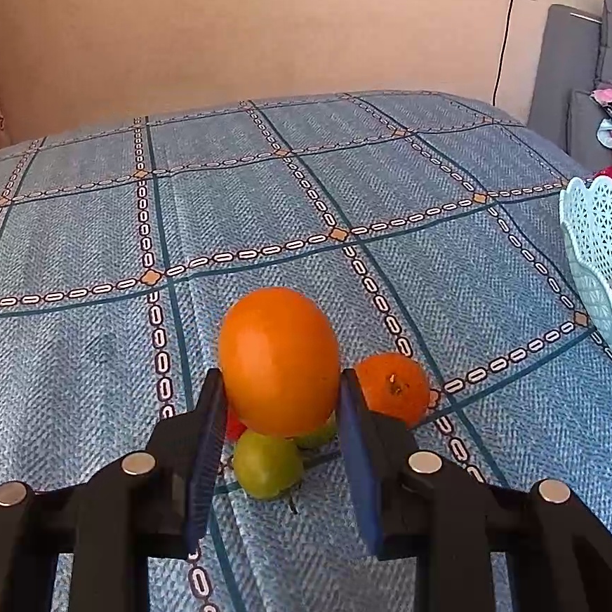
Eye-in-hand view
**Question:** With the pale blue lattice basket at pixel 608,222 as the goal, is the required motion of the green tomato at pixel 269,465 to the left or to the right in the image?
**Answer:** Right

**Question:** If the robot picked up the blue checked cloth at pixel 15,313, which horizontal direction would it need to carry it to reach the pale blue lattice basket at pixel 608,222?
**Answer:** Right

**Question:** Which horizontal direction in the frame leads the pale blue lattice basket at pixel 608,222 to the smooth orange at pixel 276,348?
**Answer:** Left

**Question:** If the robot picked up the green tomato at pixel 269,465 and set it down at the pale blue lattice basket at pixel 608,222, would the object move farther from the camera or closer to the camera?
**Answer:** Farther

